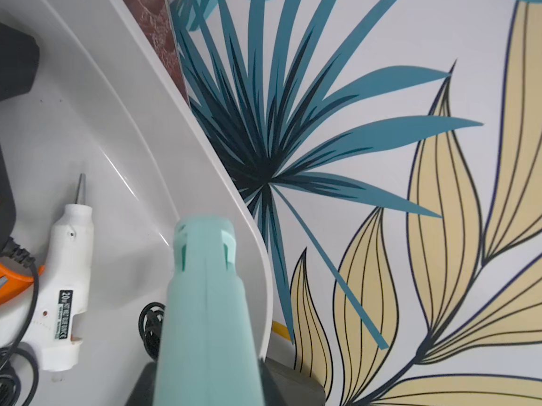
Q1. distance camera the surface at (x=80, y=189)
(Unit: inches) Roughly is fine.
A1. About 8 inches from the camera.

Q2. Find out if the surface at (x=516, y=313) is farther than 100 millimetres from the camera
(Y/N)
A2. Y

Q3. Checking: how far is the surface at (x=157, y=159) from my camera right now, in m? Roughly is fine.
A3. Its depth is about 0.24 metres.

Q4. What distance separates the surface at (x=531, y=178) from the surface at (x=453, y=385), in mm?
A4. That's roughly 179 millimetres.

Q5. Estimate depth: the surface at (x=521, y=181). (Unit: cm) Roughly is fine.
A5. Depth: 27 centimetres.

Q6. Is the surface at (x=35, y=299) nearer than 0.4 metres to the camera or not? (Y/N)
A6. Y

